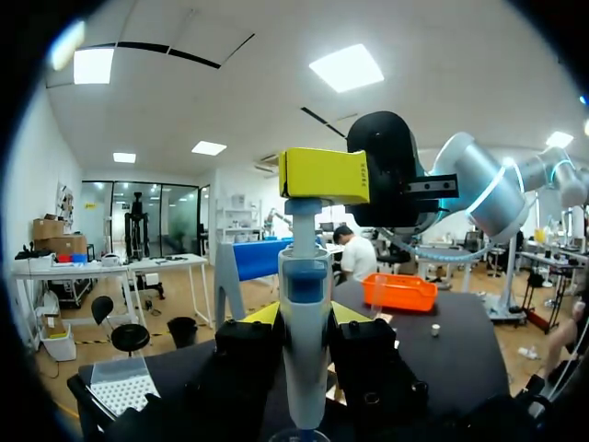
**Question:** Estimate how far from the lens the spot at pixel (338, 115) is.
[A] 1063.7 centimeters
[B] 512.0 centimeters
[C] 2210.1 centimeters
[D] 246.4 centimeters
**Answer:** [D]

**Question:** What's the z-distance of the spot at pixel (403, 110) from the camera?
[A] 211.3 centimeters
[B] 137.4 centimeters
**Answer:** [A]

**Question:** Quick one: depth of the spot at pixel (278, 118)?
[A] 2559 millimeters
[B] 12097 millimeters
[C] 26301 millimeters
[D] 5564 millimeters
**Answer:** [A]

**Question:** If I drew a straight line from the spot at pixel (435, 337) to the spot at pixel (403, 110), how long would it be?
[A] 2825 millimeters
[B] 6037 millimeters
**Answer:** [A]

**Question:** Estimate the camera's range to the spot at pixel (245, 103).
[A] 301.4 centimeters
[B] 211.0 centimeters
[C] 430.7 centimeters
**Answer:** [B]

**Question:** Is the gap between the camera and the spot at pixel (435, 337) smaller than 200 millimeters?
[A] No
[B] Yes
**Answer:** [A]

